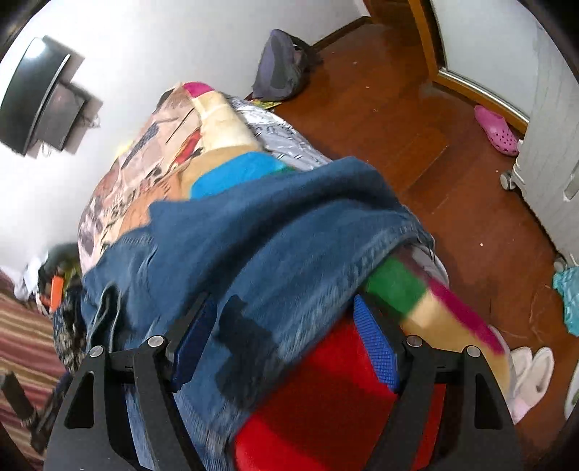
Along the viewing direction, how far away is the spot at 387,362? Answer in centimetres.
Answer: 6.2 cm
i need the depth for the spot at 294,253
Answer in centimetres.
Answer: 11.0 cm
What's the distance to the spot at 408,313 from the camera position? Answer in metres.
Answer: 0.091 m
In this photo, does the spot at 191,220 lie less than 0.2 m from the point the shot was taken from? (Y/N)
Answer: Y
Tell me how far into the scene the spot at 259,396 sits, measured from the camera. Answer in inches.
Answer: 3.2 in
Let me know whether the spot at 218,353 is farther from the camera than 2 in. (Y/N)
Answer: Y
